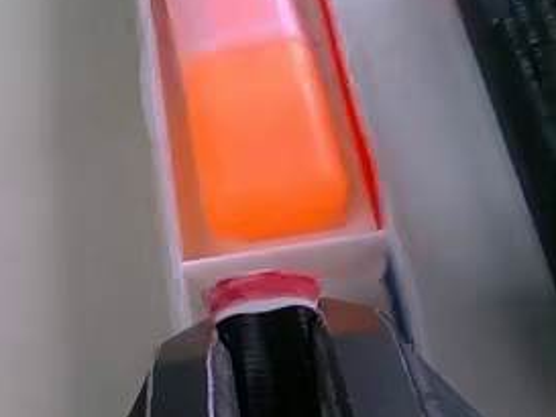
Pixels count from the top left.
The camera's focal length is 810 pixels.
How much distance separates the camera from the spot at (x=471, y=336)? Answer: roughly 5.7 inches
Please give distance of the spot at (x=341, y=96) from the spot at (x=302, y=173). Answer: roughly 0.9 inches
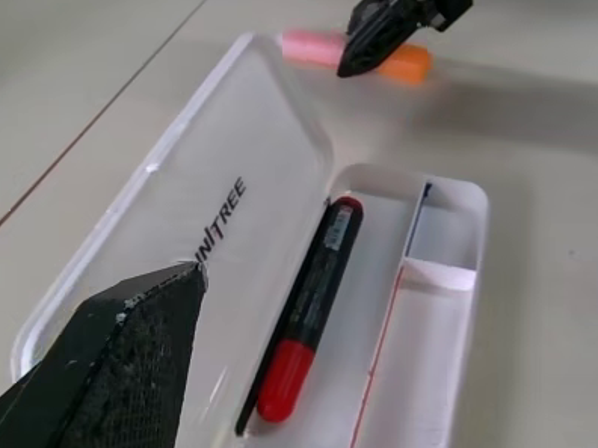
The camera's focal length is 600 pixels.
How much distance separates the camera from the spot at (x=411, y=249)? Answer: roughly 12.2 inches
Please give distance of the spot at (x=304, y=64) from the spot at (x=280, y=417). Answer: roughly 10.4 inches
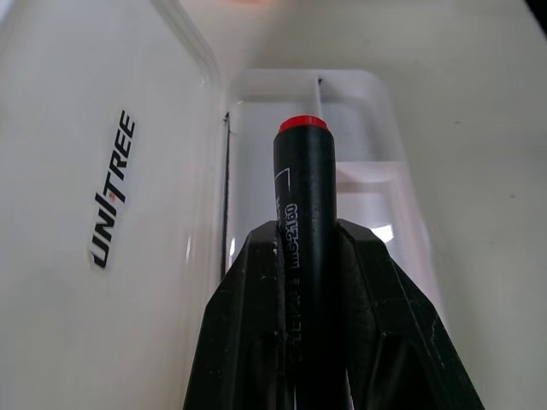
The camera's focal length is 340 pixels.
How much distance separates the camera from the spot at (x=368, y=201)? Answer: roughly 6.3 inches
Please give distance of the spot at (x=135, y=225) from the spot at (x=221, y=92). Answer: roughly 4.3 inches
